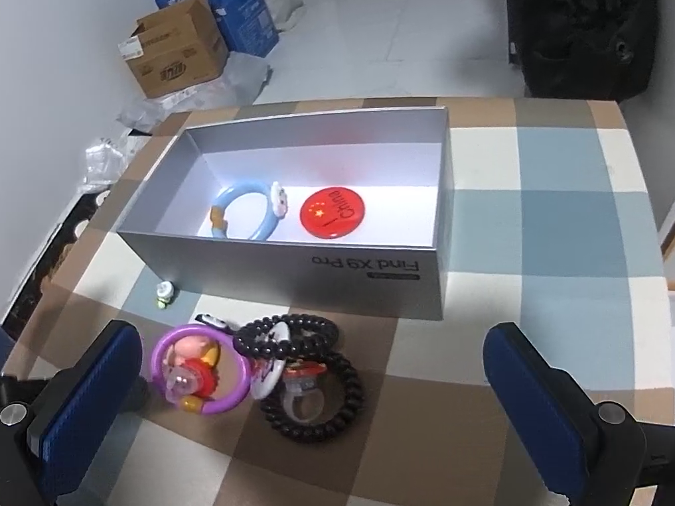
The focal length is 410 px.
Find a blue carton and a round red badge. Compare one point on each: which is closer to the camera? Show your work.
Blue carton: at (247, 14), depth ~ 128.2 cm
Round red badge: at (332, 213), depth ~ 25.9 cm
Compare the depths: 25.9 < 128.2
Closer: round red badge
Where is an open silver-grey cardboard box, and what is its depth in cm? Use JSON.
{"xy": [304, 266], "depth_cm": 18.8}
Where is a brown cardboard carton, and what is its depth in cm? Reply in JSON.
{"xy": [174, 54], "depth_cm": 107.3}
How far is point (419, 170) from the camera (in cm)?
25.0
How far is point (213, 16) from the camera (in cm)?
114.5
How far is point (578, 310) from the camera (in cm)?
17.2
